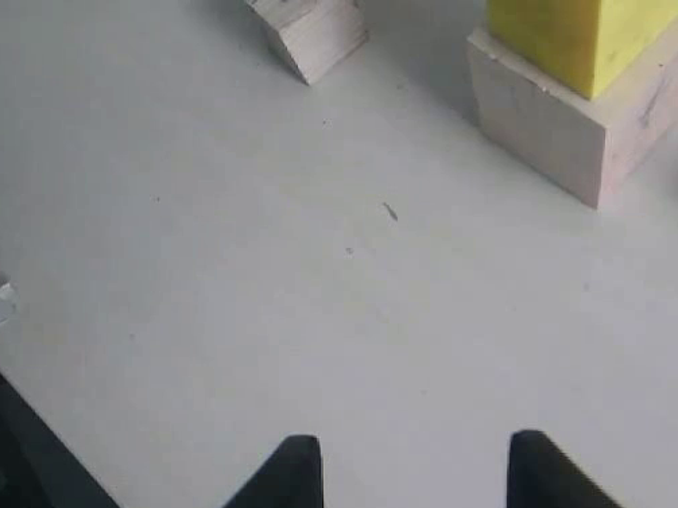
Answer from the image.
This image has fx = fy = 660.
Which edge of the image, right or left, is the gripper closer to than the yellow cube located at (584, 41) is?
Answer: Left.
To reach the large block located at (587, 144) from the image centre, should the gripper move towards or away from the image's right edge?
Answer: Towards.
Would the horizontal pixel coordinate of the centre be smaller than that of the yellow cube located at (584, 41)?
Answer: Yes.
